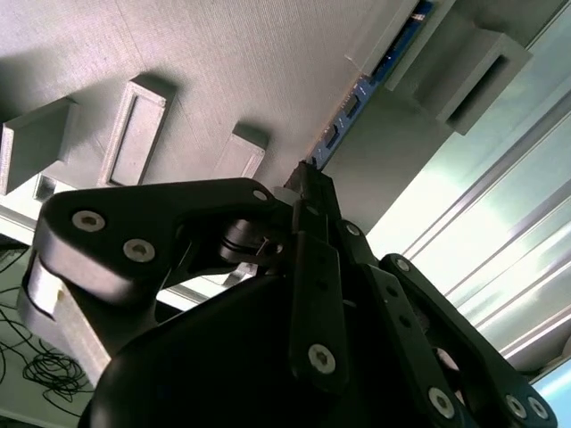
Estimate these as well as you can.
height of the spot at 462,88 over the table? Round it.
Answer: 2 centimeters
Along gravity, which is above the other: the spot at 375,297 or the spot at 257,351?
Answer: The spot at 257,351
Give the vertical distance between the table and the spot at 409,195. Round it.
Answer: 0 centimeters
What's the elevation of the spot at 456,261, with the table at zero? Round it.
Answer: 0 centimeters
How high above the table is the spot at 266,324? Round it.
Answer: 11 centimeters
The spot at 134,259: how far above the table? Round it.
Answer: 11 centimeters
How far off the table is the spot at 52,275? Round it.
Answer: 11 centimeters
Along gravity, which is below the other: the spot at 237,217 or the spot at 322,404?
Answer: The spot at 237,217
